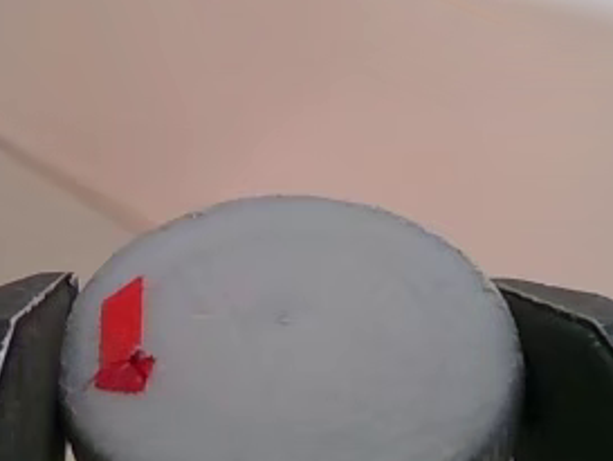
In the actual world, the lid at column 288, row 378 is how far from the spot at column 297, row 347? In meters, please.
0.004 m
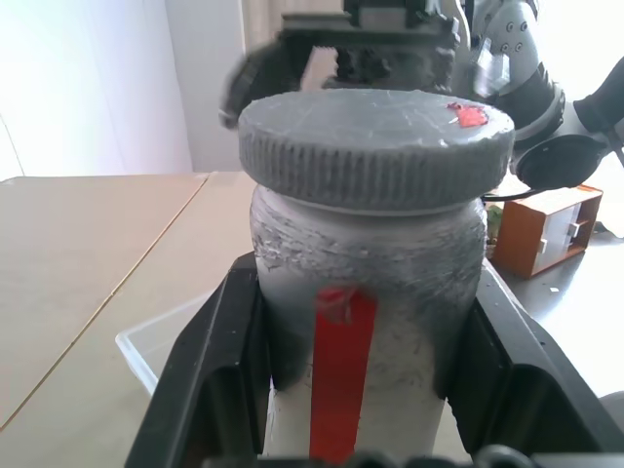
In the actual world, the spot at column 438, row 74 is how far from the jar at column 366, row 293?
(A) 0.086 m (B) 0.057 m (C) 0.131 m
C
